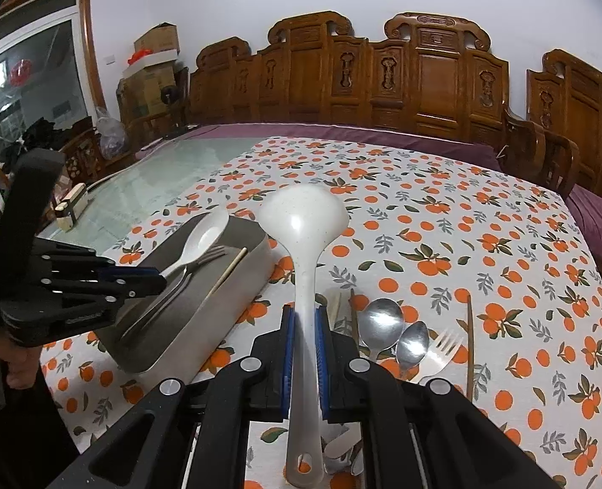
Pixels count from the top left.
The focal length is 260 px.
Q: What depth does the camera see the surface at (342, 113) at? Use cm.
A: 120.8 centimeters
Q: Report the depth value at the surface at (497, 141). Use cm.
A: 85.3 centimeters
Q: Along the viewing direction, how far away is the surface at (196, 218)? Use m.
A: 0.319 meters
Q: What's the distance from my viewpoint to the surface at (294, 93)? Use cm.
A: 129.8 centimeters
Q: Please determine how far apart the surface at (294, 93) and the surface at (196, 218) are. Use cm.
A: 128.0 centimeters
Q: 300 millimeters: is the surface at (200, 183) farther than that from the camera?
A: yes
